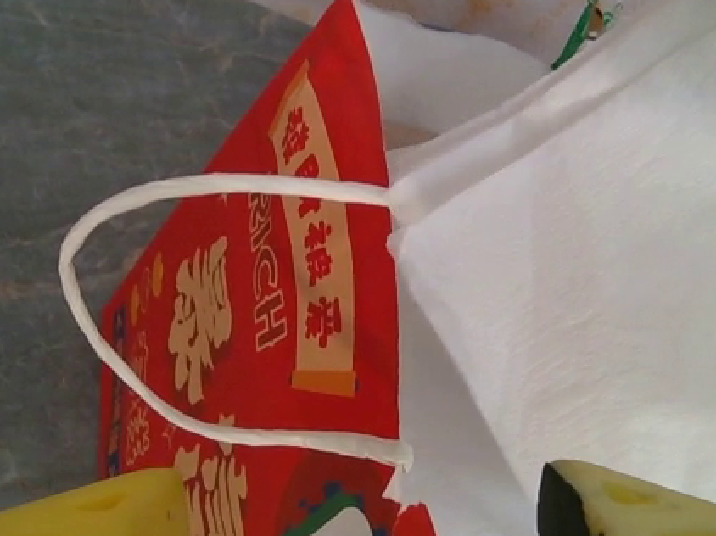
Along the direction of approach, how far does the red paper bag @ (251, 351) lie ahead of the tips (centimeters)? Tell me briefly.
Roughly 11.1cm.
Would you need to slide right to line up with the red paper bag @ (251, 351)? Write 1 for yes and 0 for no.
0
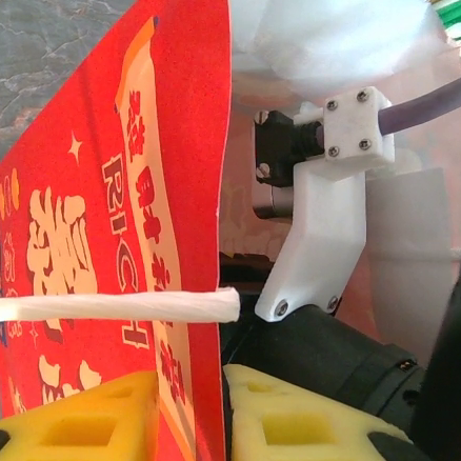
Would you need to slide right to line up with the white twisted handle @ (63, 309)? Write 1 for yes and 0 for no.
0
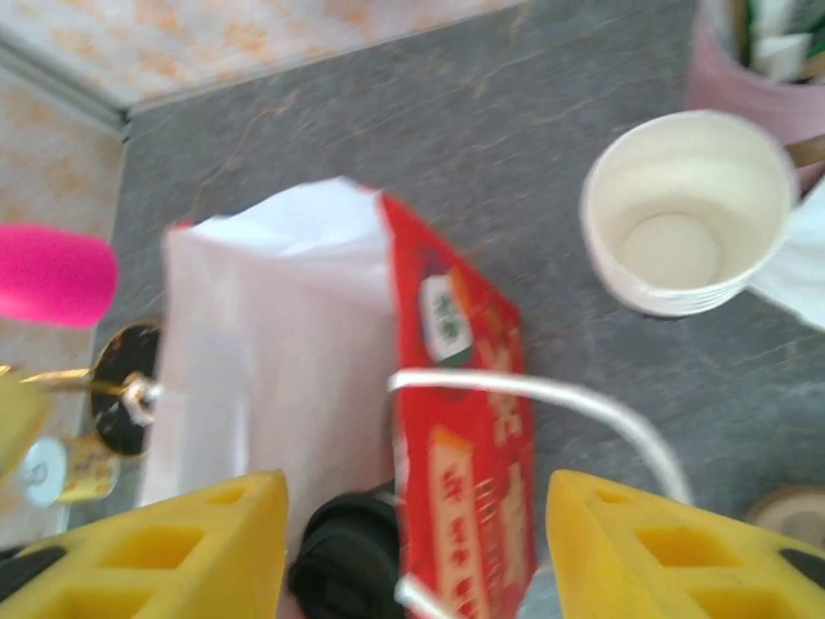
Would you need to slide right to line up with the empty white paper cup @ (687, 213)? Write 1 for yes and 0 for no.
1
